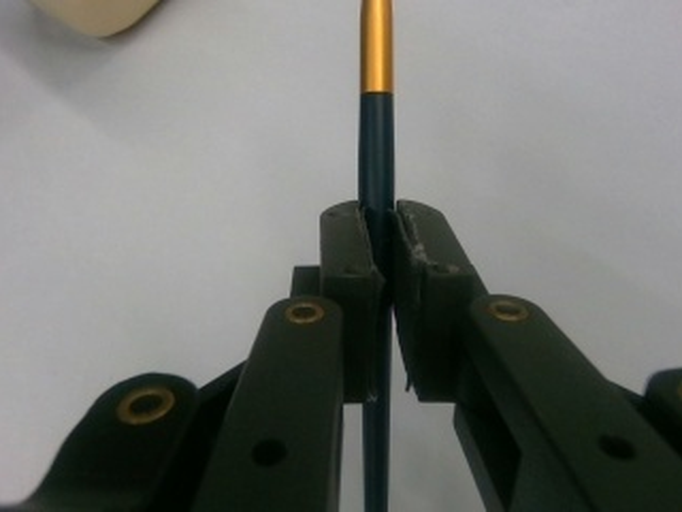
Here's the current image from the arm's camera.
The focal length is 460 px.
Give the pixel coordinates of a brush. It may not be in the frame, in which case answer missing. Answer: (376, 161)
